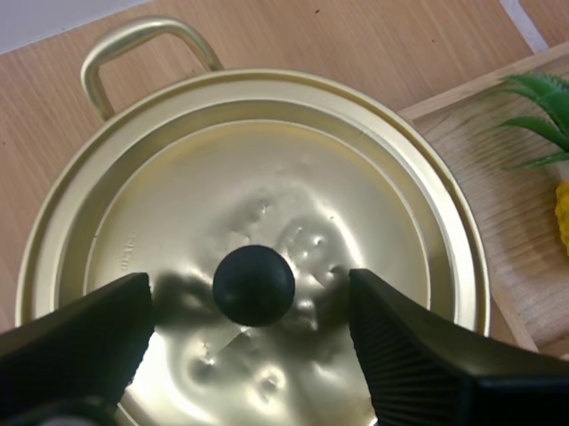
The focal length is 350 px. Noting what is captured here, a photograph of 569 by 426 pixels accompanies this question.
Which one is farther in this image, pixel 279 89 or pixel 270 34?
pixel 270 34

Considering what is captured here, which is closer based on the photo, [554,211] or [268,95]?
[268,95]

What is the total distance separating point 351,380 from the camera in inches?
4.84

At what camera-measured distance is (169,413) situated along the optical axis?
121 millimetres

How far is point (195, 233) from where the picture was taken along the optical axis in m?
0.130

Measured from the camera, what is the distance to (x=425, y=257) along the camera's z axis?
5.29 inches

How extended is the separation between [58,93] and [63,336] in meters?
0.202

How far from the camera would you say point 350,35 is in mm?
235

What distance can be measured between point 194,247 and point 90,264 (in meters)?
0.043

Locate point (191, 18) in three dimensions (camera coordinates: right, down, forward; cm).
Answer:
(-6.8, -13.2, 23.3)

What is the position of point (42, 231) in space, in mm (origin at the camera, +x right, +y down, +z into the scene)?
(-94, 7, 129)

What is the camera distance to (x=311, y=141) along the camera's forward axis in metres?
0.142

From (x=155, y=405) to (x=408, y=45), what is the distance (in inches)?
9.86

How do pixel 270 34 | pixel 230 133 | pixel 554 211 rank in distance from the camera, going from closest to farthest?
pixel 230 133 < pixel 554 211 < pixel 270 34

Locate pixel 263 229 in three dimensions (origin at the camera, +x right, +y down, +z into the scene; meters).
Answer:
(-0.010, 0.007, 0.130)

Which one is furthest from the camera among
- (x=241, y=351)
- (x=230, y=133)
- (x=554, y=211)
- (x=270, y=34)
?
(x=270, y=34)

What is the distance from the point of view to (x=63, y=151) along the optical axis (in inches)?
8.31

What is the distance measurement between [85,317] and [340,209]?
90mm

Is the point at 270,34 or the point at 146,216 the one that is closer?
the point at 146,216

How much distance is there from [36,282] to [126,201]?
0.141ft

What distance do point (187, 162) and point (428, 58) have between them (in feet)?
0.608

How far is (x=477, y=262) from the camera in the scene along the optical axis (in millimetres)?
132

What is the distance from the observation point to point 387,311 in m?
0.086
